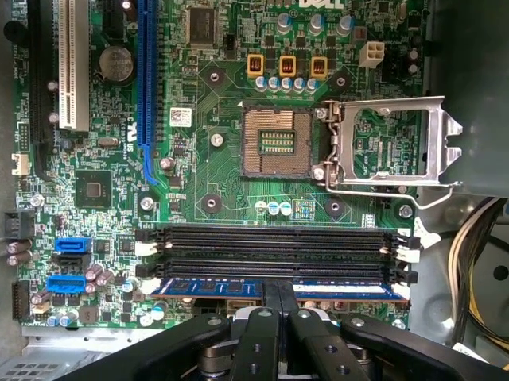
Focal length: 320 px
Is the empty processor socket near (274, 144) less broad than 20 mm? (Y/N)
N
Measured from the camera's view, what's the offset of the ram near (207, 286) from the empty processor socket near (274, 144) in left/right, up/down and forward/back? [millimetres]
39 mm left; 82 mm down; 11 mm back
